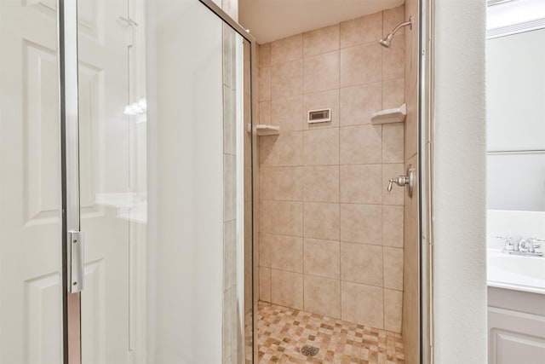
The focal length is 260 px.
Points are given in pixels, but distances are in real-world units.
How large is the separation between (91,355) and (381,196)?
68.3 inches

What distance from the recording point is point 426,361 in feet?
2.34

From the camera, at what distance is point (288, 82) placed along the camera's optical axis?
218cm

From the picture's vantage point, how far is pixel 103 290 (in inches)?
32.0

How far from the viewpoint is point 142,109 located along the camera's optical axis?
0.90 metres

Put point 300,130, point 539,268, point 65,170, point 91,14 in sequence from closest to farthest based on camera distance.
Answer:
point 65,170 < point 91,14 < point 539,268 < point 300,130

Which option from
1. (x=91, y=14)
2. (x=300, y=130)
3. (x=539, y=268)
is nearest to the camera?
(x=91, y=14)

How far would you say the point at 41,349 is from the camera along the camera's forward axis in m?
0.74

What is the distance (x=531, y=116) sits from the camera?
4.05 ft

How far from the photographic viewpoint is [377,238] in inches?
73.2

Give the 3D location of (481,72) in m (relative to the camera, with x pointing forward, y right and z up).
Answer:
(0.50, 0.40, 0.21)

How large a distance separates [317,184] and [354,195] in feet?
0.98

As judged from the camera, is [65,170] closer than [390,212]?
Yes

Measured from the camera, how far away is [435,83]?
0.55 metres

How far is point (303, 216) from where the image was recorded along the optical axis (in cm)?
213

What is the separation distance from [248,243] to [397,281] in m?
1.22

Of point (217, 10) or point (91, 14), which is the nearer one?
point (91, 14)

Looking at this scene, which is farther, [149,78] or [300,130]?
[300,130]

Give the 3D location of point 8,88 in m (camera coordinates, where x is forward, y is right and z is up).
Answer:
(0.67, -0.67, 0.24)

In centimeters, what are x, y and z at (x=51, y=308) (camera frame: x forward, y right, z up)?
(75, -63, -36)

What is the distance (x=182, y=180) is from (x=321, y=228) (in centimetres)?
135

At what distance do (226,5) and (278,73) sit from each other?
1.09 metres

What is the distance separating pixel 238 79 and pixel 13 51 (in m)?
0.69
